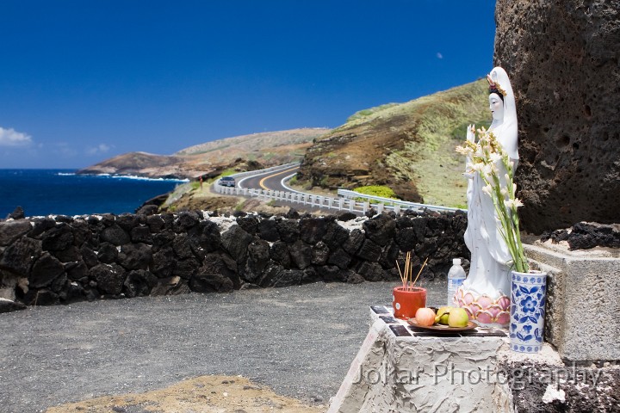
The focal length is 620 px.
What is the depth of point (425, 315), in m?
4.27
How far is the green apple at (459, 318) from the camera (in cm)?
422.7
